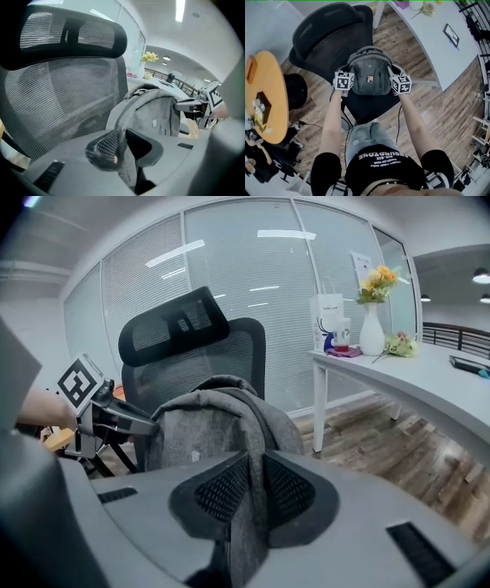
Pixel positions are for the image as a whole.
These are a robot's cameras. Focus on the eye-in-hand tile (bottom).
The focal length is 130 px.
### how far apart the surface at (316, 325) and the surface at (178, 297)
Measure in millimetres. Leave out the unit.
604

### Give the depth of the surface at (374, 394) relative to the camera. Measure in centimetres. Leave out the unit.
119

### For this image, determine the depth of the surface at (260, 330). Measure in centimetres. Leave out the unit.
34

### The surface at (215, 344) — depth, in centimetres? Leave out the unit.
36

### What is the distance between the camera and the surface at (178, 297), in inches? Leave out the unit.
13

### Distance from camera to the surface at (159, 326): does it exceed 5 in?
yes

